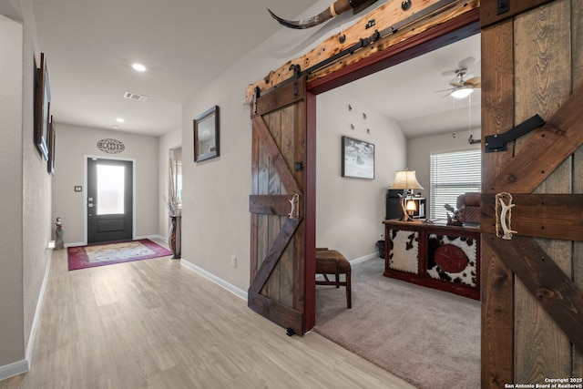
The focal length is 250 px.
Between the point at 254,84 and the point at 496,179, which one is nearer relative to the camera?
the point at 496,179

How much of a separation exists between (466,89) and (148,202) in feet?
23.6

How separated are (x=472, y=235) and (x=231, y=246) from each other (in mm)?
2732

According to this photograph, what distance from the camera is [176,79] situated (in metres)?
3.48

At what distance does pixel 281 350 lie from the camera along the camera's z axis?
188 centimetres

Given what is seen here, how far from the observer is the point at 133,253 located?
16.2ft

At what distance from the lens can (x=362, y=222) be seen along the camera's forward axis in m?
4.36

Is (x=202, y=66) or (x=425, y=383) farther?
(x=202, y=66)

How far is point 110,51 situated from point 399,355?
13.2 ft

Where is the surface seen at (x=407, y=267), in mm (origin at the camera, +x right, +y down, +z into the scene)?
(1534, 963, 3318)

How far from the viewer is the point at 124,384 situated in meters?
1.53

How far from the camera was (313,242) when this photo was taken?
214 centimetres

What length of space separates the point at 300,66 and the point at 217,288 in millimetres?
2682

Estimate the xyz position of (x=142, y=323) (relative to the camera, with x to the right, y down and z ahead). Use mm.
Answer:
(-1342, 1166, 2264)

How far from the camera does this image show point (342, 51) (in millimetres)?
1823

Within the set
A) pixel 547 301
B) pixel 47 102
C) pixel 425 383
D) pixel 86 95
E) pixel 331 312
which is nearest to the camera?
pixel 547 301

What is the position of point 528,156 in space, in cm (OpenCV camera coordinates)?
(103, -17, 109)

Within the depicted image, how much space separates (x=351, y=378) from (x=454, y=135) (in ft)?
15.9

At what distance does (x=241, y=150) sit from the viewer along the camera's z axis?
2873 mm

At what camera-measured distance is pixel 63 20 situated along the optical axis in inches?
90.1

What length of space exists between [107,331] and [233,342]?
1117 millimetres

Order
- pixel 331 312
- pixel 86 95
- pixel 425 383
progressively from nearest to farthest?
pixel 425 383 → pixel 331 312 → pixel 86 95
